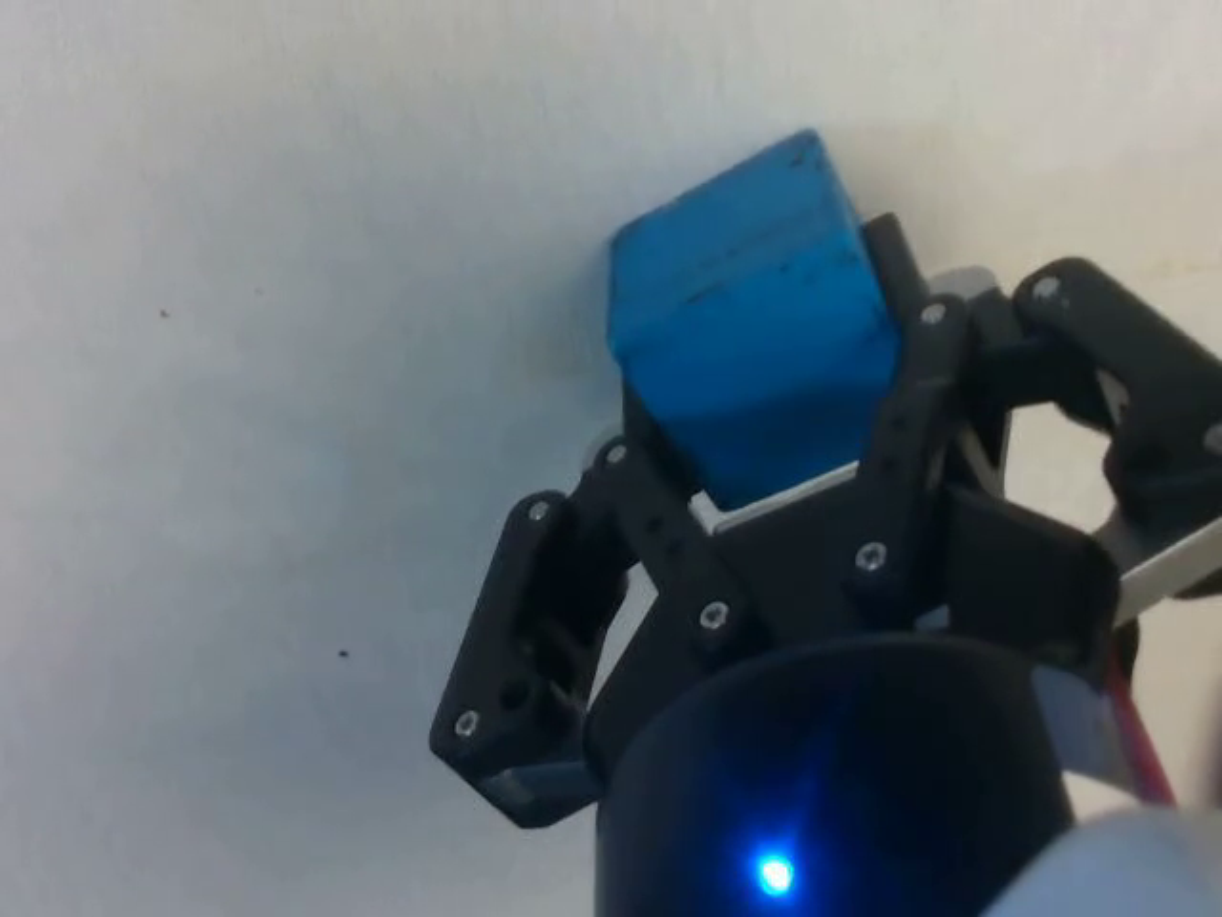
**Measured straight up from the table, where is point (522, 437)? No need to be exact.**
Its height is 0 cm.

